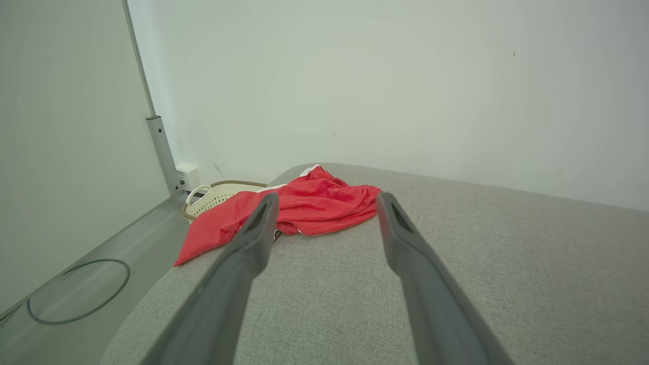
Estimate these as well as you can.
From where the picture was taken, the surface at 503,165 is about 576 mm away.
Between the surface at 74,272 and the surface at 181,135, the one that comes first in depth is the surface at 74,272.
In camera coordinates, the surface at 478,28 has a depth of 499 mm.
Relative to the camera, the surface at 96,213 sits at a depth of 677 mm.
